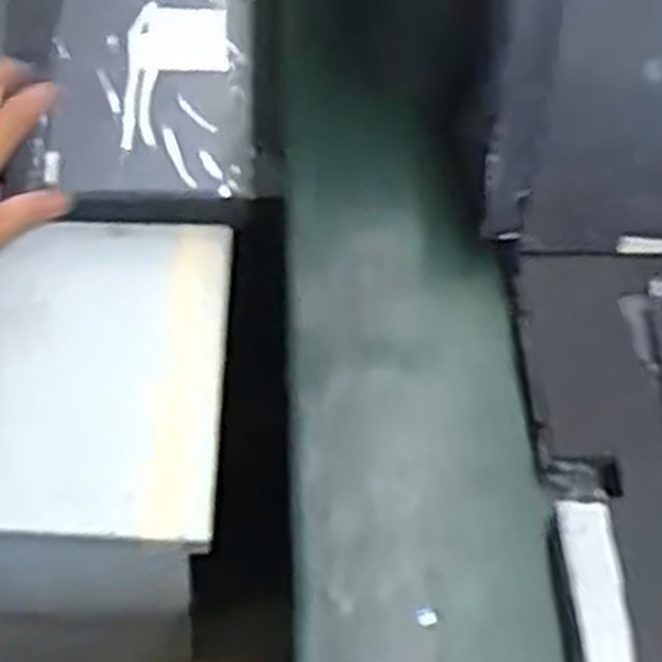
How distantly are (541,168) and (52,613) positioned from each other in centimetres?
49.8

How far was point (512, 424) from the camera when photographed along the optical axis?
547mm

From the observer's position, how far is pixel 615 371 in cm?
54.1

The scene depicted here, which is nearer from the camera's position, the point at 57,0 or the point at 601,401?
the point at 601,401

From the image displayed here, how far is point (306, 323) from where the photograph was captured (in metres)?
0.573

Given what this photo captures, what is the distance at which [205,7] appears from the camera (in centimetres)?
76.4

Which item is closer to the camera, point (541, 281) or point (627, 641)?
point (627, 641)

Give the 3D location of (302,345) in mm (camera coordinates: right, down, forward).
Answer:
(-14, 7, 571)

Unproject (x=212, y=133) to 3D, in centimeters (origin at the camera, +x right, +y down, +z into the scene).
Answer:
(-7.6, -12.7, 72.2)

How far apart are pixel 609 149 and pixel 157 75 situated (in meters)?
0.327

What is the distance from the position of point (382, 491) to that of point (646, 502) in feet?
0.383

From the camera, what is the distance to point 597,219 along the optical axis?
56.6 cm

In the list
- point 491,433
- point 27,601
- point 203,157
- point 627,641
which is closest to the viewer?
point 627,641

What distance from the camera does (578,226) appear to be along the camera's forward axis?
1.860 feet

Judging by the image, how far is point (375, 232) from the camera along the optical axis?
1.929 ft

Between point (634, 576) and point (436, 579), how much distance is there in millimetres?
84

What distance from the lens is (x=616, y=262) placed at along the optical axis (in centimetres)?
56.8

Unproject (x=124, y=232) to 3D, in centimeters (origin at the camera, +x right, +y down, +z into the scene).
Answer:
(-13.3, -6.4, 72.3)

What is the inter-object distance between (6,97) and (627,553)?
0.391 meters

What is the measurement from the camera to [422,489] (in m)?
0.538

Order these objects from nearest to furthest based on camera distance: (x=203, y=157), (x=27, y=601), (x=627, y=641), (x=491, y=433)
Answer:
(x=627, y=641) → (x=491, y=433) → (x=203, y=157) → (x=27, y=601)

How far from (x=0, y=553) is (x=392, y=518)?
0.271 meters
